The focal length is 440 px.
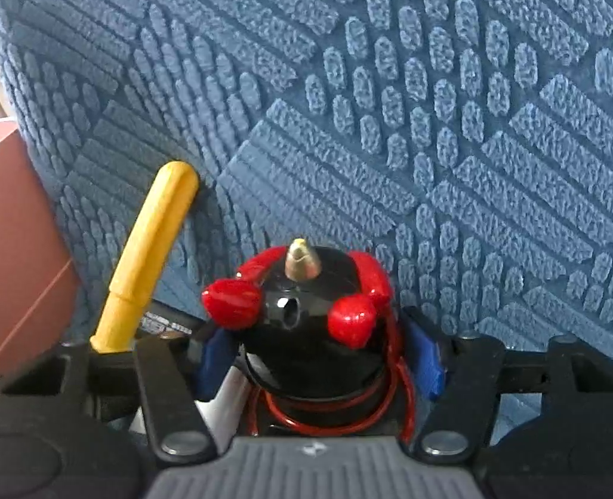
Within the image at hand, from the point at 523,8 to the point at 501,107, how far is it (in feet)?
0.100

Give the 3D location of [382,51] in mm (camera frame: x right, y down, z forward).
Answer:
(22, -57, 115)

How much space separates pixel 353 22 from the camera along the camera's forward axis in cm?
11.2

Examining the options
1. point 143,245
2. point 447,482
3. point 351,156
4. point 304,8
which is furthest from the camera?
point 143,245

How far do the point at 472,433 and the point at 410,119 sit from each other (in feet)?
0.315

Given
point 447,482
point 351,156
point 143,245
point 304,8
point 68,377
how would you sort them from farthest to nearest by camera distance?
point 143,245 > point 351,156 > point 304,8 > point 68,377 > point 447,482

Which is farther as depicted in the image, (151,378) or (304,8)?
(304,8)

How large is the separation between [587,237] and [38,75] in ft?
0.773

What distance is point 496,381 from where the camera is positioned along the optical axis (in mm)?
74

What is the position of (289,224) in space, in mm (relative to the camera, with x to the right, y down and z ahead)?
(-7, -10, 173)

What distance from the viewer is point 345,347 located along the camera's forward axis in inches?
4.66

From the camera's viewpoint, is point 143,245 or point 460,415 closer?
point 460,415

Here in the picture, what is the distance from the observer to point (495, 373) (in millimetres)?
76

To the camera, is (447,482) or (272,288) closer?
(447,482)

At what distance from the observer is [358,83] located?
123 mm

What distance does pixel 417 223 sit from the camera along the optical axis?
149 mm

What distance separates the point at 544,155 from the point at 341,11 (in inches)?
2.97

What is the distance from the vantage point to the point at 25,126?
0.605 ft

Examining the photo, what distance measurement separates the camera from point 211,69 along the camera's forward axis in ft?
0.460

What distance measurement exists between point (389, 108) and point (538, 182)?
54 mm

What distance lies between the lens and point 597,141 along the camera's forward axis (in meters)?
0.106

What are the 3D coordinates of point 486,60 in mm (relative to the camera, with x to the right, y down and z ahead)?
(51, -52, 107)

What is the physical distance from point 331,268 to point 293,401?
4.3 centimetres
